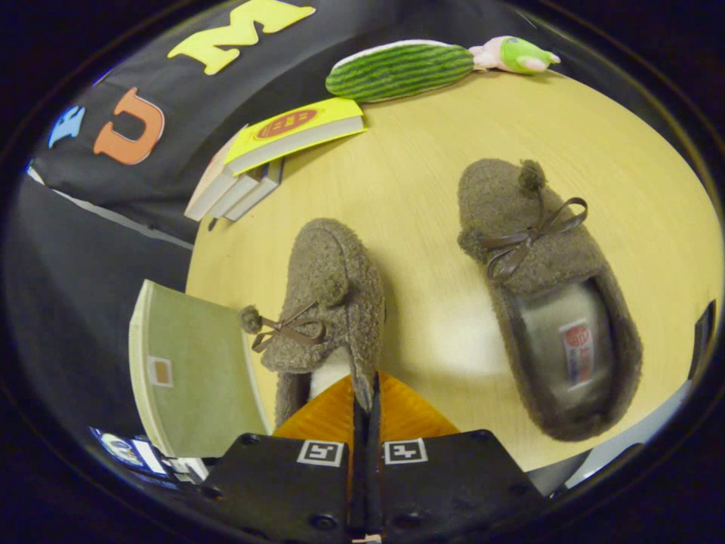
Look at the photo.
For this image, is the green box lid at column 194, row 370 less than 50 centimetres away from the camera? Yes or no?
Yes.

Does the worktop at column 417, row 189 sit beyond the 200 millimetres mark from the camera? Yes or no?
Yes.

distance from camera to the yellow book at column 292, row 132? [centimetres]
35.4 centimetres.

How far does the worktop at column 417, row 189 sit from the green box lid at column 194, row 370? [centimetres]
38.1 centimetres.

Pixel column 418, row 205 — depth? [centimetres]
25.5 centimetres.

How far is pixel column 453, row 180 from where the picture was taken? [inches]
9.4 inches.

